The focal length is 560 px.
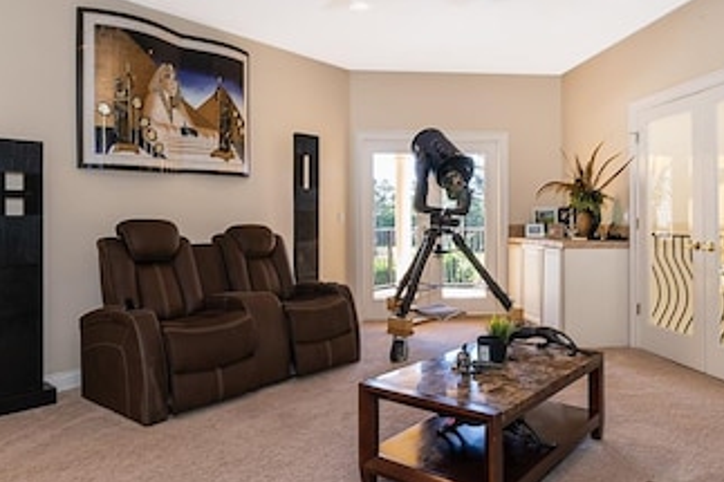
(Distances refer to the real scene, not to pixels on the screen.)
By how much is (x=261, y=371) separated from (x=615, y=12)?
3604mm

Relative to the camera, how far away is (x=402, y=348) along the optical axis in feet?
14.1

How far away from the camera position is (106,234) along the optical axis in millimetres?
3907

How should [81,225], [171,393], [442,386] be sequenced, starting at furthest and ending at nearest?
[81,225]
[171,393]
[442,386]

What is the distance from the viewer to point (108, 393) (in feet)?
10.7

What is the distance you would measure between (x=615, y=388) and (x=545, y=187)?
2502 mm

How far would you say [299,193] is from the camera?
16.8 feet

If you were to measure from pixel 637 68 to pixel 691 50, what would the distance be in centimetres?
64

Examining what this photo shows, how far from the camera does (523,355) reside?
2.76 m

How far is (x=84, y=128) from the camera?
3.70 meters

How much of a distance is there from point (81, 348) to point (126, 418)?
0.66 metres

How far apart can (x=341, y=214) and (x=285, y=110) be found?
123cm

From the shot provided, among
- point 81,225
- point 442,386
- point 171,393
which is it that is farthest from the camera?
point 81,225

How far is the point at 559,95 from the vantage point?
19.6 feet

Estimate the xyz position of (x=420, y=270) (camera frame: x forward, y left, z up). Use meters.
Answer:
(4.40, -0.45, -0.22)

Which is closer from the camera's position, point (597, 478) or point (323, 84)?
point (597, 478)

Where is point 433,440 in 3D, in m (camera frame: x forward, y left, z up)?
(2.51, -0.31, -0.87)

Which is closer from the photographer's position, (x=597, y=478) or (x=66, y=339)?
(x=597, y=478)

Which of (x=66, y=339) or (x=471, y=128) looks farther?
(x=471, y=128)

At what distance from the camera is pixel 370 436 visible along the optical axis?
7.50 feet

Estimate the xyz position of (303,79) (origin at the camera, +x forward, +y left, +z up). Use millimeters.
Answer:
(5345, 564, 1554)

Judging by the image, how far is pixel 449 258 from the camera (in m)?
6.08

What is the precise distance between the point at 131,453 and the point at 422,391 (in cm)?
148
